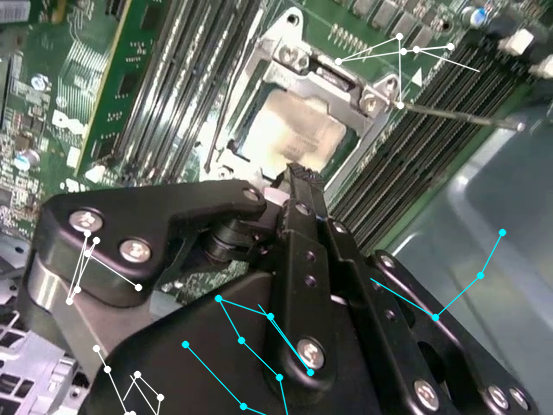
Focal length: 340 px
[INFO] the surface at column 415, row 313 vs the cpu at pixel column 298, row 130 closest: the surface at column 415, row 313
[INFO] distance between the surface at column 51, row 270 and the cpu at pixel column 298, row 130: 12.9 centimeters
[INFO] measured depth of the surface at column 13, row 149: 18.3 centimeters
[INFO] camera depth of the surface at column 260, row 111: 16.6 centimeters
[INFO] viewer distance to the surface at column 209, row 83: 16.4 centimeters
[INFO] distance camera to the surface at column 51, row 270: 6.5 centimeters
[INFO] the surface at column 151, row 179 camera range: 18.8 centimeters
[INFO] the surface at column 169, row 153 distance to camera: 18.3 centimeters
